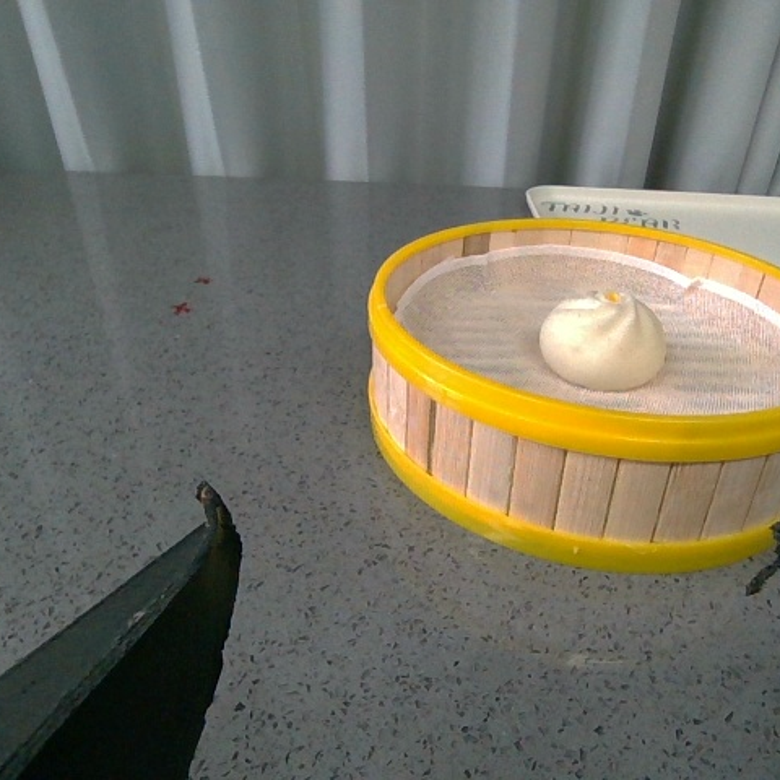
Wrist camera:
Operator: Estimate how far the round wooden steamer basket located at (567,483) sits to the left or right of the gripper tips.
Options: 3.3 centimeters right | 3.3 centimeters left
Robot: 3.3 centimeters right
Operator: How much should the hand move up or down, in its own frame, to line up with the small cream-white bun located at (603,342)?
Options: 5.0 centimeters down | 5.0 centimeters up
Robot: 5.0 centimeters down
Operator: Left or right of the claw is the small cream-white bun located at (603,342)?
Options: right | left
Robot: right
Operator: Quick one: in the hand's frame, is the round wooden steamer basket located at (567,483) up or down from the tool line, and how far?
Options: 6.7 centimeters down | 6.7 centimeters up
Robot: 6.7 centimeters down
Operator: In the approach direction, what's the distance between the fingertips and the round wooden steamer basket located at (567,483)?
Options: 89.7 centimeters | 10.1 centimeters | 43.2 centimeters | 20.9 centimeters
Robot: 10.1 centimeters
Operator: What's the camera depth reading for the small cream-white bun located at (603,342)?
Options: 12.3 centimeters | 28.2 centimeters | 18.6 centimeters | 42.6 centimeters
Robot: 28.2 centimeters
